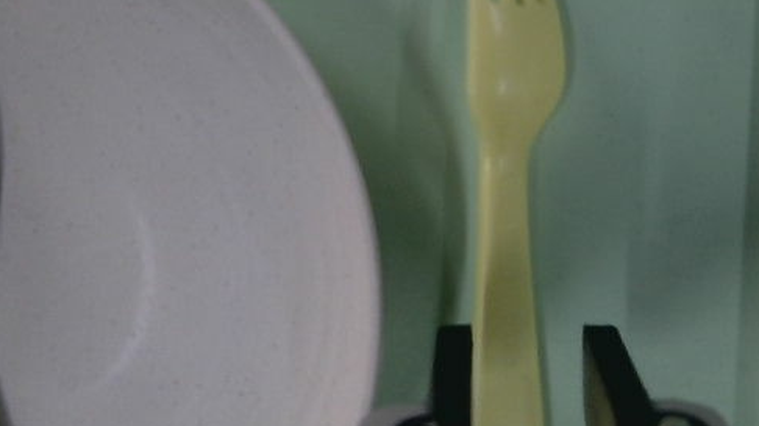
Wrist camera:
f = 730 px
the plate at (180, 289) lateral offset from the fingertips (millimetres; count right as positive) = -84
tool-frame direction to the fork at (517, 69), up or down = up
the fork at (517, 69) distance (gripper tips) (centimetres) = 6.8
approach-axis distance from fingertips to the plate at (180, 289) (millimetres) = 17
